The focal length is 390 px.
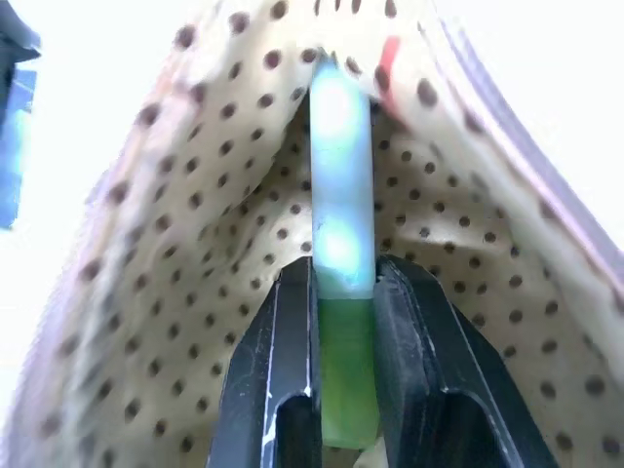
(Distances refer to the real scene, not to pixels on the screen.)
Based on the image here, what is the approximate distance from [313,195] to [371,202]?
13mm

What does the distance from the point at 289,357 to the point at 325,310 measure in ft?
0.081

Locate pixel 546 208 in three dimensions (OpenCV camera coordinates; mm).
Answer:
(39, -4, 62)

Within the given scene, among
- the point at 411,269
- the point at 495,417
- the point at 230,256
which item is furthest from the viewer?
the point at 230,256

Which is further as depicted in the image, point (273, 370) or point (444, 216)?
point (444, 216)

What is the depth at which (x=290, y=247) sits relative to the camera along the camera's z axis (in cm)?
11.7

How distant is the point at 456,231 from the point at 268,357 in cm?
6.9

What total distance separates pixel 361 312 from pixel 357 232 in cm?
1.8

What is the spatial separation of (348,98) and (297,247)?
0.050m

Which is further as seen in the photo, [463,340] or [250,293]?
[250,293]

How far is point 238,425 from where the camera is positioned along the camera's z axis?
5.5 cm

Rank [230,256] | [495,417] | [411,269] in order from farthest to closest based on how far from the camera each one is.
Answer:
[230,256]
[411,269]
[495,417]

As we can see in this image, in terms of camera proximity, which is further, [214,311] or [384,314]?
[214,311]

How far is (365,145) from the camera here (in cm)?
8.4

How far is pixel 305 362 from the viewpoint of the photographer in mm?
60

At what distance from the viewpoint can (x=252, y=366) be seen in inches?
2.42

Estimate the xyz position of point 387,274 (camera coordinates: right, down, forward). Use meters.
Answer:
(0.017, 0.009, 0.083)

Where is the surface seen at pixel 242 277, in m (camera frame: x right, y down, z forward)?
(-0.019, 0.013, 0.113)

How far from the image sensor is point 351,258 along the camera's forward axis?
0.085m

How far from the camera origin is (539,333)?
0.084 m

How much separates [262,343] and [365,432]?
4.3 centimetres

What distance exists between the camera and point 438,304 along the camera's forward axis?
6.8 centimetres

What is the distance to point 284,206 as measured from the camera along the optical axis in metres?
0.118
